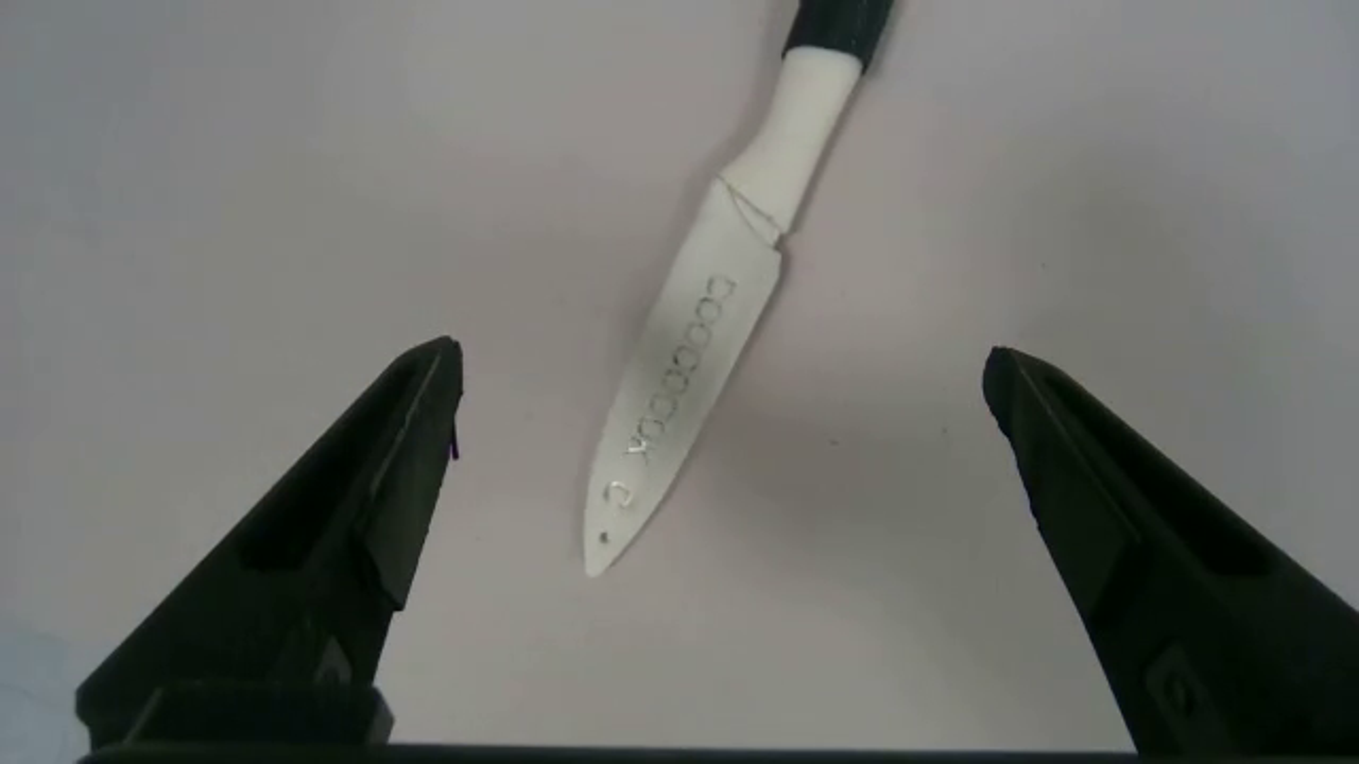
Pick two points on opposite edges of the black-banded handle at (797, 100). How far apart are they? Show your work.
Real size ≈ 1.9 cm
Opposite edges: (774, 89), (837, 119)
Apparent size = √((837 − 774)² + (119 − 89)²) = 70 px
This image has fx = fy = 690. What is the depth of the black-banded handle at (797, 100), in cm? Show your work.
Depth = focal length × real size ÷ apparent size = 690 × 1.9 ÷ 70 = 18.7 cm
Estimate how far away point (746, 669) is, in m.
0.194
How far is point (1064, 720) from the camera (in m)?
0.190
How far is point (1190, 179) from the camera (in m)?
0.189
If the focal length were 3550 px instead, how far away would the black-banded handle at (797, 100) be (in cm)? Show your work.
Depth = focal length × real size ÷ apparent size = 3550 × 1.9 ÷ 70 = 96.4 cm
